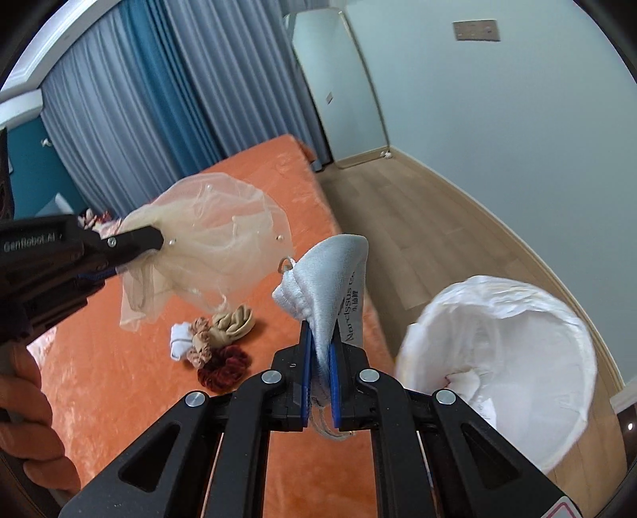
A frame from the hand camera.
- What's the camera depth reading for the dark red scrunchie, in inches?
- The camera is 11.9 inches from the dark red scrunchie.
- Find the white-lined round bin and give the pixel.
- x=518, y=319
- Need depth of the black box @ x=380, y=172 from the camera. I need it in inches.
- The camera can't see the black box from here.
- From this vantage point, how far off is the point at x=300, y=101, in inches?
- The depth is 62.0 inches.
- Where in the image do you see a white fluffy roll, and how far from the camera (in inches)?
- There isn't a white fluffy roll in this view.
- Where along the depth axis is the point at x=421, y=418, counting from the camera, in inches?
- I'd estimate 2.5 inches.
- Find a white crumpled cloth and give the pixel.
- x=179, y=339
